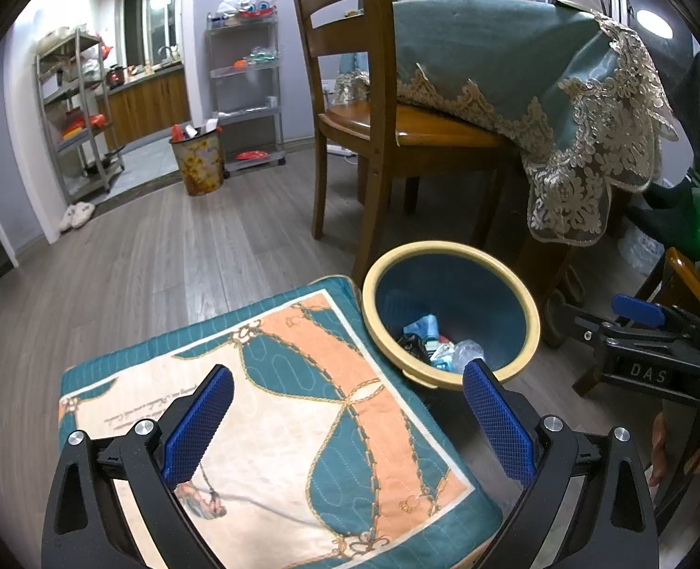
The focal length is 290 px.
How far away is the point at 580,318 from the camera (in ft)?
0.417

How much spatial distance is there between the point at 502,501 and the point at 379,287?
46.5cm

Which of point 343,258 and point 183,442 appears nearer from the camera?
point 183,442

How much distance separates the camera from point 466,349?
1.574ft

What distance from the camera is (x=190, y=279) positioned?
0.766 meters

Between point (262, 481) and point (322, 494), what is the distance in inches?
2.47

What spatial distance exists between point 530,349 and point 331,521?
0.306 meters

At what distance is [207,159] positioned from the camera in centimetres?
107.4

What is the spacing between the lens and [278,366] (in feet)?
1.079

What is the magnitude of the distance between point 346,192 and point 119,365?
40.49 inches

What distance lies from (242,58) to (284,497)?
153.7cm

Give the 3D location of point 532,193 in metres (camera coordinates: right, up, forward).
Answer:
(0.362, 0.182, 0.464)

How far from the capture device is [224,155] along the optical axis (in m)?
1.275

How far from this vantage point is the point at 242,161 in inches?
50.59

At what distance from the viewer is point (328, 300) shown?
400 millimetres

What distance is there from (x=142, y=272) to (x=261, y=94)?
1.052 metres

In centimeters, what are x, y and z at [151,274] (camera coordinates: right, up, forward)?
(-65.5, 3.2, 77.9)

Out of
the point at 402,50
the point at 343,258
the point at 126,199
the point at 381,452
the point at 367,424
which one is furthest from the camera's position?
the point at 126,199

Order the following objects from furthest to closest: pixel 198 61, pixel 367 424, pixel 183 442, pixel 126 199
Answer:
1. pixel 126 199
2. pixel 198 61
3. pixel 367 424
4. pixel 183 442

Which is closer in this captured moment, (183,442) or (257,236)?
(183,442)

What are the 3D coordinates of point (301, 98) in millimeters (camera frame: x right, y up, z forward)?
(-271, 1051, 1349)

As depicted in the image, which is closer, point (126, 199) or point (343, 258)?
point (343, 258)

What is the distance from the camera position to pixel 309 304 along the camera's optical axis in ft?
1.292
